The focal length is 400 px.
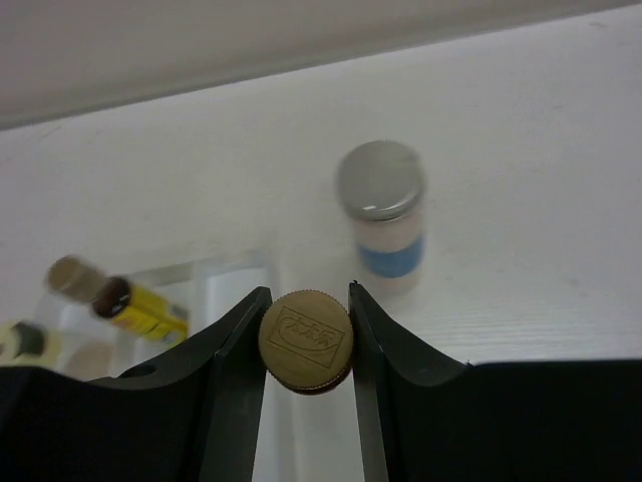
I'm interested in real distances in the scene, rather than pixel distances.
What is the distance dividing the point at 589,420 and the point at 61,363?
0.49 meters

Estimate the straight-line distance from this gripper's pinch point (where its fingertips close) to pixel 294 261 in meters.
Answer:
0.26

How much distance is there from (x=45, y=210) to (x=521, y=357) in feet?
1.93

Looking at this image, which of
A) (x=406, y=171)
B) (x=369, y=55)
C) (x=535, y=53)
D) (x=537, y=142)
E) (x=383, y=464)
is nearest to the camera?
(x=383, y=464)

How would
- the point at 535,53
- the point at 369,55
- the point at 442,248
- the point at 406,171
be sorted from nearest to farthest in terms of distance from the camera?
the point at 406,171, the point at 442,248, the point at 535,53, the point at 369,55

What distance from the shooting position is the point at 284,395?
35.2 centimetres

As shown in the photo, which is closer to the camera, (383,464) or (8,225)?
(383,464)

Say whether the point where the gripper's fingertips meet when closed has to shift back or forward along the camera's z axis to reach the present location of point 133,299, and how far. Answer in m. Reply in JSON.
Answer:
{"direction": "forward", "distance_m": 0.180}

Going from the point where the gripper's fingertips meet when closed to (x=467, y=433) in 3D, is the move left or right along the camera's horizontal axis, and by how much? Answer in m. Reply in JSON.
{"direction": "right", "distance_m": 0.018}

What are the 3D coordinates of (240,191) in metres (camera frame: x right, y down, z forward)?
(-0.097, -0.063, 0.466)

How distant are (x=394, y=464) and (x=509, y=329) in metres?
0.31

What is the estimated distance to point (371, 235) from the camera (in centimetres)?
27.0

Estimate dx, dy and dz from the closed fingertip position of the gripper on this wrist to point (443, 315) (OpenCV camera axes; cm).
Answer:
(11.4, 4.5, 20.4)

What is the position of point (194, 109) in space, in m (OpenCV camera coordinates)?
(-0.180, -0.188, 0.549)

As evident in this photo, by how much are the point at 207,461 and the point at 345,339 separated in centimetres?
4.9

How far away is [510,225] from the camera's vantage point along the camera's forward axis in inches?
14.91

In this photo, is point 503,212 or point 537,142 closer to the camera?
point 503,212

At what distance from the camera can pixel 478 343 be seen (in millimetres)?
337

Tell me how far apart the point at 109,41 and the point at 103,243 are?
0.868 feet

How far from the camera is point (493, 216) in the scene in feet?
1.27

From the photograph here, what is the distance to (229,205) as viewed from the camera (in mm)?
461

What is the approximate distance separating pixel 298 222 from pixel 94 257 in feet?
0.83

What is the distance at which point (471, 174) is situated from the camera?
0.41m

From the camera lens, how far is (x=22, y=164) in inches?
22.79

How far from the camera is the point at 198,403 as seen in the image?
67mm

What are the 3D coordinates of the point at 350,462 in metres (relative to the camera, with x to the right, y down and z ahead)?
(0.023, 0.176, 0.317)

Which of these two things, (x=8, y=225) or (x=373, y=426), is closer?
(x=373, y=426)
